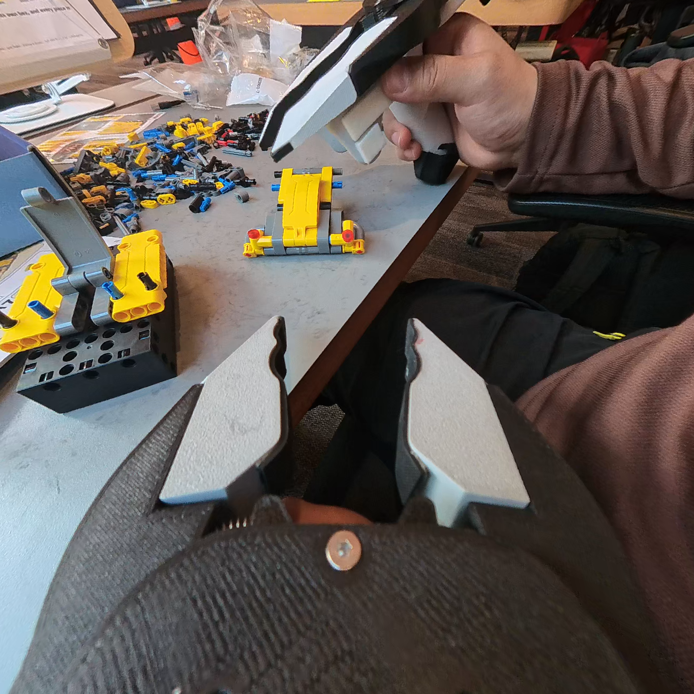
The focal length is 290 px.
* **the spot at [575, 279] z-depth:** 24.9 inches
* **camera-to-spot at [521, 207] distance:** 10.7 inches
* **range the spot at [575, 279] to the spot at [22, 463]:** 33.1 inches
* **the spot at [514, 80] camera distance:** 7.9 inches
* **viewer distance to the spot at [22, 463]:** 5.2 inches
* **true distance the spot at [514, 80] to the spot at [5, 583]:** 14.7 inches
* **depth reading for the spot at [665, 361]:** 5.4 inches
